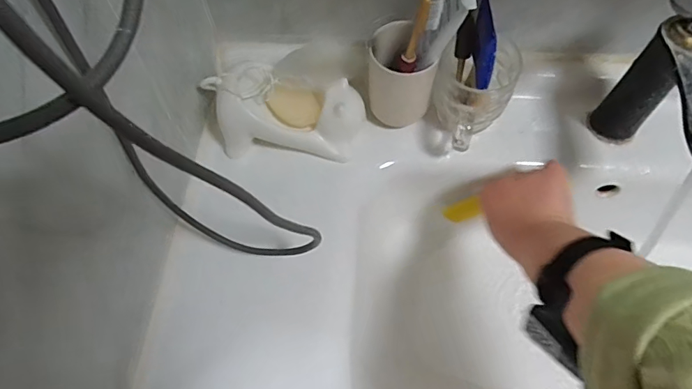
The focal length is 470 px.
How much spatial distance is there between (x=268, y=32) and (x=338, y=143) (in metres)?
0.159

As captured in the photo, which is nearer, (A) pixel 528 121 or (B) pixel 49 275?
(B) pixel 49 275

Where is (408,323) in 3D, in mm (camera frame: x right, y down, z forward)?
(74, 154, 561)

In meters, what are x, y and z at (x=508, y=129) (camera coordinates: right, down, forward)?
(0.184, -0.074, 0.533)

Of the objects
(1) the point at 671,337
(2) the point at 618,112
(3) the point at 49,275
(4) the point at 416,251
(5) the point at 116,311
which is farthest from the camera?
(4) the point at 416,251

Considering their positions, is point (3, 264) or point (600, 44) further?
point (600, 44)

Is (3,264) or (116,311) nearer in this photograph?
(3,264)

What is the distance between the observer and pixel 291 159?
51.6 cm

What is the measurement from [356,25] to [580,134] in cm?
28.2

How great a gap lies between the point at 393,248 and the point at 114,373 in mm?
317

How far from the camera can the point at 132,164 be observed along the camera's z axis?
0.383 metres

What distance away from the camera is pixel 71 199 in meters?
0.318

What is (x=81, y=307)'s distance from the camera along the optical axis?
343 millimetres

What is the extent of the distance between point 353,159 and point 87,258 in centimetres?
27.5

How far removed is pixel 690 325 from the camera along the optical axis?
0.778 ft

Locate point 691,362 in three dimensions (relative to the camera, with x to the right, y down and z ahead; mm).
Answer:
(163, 79, 223)

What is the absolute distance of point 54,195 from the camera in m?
0.300

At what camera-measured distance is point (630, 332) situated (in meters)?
0.257

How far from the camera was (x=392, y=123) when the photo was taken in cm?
52.3

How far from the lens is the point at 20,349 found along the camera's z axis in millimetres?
280

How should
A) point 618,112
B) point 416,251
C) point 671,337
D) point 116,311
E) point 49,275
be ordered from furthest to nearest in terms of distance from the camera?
1. point 416,251
2. point 618,112
3. point 116,311
4. point 49,275
5. point 671,337

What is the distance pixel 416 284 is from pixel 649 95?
1.062 feet

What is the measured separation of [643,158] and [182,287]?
51.0 centimetres
